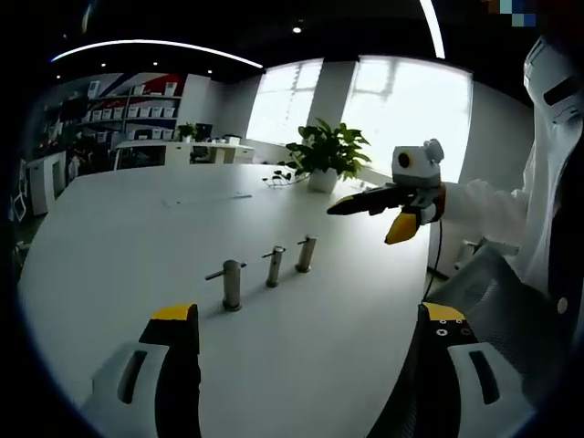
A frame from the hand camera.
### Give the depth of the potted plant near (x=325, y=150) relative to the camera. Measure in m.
0.866m

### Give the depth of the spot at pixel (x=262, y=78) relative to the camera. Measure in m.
3.495m

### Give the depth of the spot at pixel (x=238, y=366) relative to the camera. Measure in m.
0.143m

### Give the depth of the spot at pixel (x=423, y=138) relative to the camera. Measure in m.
1.889m

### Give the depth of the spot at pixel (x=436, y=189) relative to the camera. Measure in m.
0.242m

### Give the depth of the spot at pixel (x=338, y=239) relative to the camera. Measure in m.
0.473m

